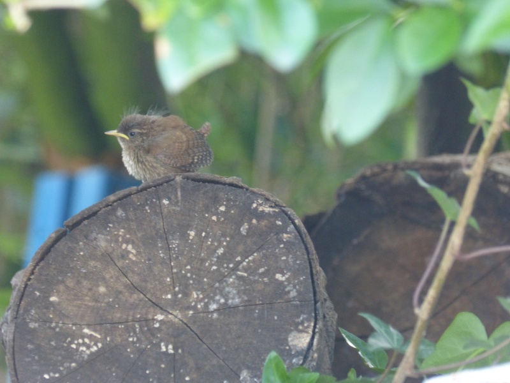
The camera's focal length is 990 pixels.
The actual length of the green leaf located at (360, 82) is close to 2.9 inches.
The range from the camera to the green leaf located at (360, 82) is 22.0 inches.
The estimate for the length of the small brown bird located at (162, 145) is 3.6 inches.
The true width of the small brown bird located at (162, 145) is 2.0 inches.
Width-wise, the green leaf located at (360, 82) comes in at 1.6 inches.
